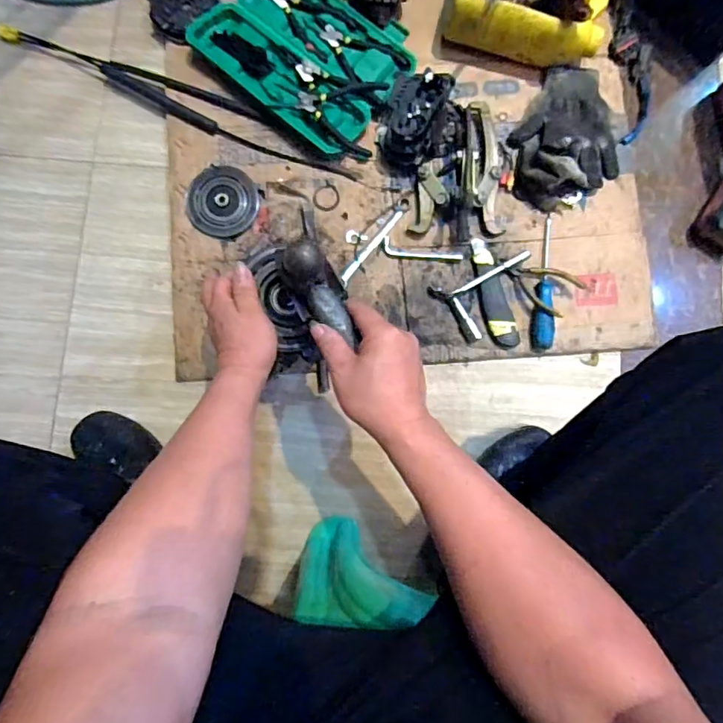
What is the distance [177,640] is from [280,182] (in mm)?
631

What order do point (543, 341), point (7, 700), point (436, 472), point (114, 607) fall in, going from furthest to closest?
point (543, 341) → point (436, 472) → point (114, 607) → point (7, 700)

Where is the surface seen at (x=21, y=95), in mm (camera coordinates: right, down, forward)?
(-539, -422, 768)

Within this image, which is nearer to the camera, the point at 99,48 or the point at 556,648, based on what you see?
the point at 556,648

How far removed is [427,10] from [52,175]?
634 millimetres

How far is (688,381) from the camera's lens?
362 mm

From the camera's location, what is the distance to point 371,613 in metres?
0.505

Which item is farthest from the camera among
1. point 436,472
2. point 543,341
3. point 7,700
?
point 543,341

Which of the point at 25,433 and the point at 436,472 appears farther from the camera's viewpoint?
the point at 25,433

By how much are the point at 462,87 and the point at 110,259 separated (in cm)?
59.3

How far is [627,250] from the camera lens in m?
0.739

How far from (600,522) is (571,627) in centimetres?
9.3

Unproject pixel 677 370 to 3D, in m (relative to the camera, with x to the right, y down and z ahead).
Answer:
(0.229, 0.006, 0.370)

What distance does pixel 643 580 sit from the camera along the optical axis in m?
0.352

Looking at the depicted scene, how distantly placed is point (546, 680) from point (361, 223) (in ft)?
1.922

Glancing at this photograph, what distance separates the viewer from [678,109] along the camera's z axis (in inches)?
30.12

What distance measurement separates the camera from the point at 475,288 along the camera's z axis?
28.59 inches

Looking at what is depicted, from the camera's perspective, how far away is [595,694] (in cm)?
29.6

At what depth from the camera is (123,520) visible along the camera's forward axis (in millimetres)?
322

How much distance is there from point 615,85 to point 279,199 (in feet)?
1.792

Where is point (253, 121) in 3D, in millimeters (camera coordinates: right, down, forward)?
(-167, -369, 754)

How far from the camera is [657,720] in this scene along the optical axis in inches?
10.49

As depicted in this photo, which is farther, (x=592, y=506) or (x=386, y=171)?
(x=386, y=171)
